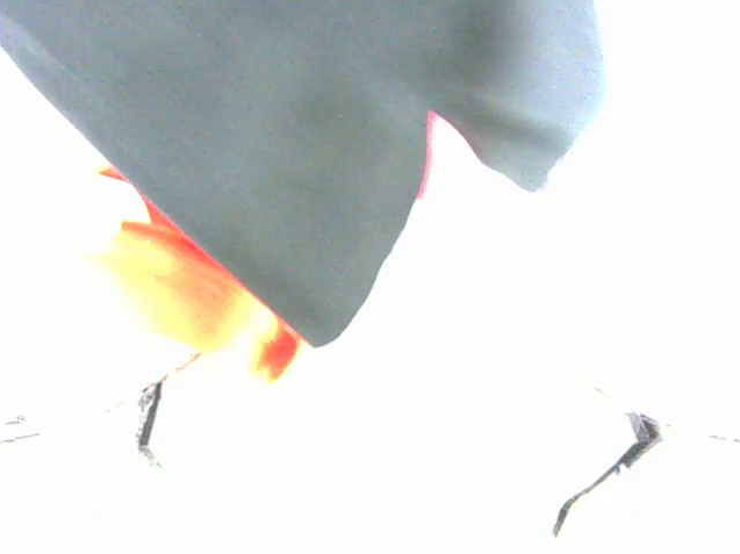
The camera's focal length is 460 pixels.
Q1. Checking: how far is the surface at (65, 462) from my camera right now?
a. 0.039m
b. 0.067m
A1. b

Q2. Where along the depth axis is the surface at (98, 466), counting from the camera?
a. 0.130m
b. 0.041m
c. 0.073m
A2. c

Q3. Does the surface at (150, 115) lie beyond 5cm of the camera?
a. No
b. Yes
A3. b

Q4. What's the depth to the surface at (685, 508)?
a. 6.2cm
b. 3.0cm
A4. a

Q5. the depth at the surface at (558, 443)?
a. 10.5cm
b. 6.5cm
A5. a

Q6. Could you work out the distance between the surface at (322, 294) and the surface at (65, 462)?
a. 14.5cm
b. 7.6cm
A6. b

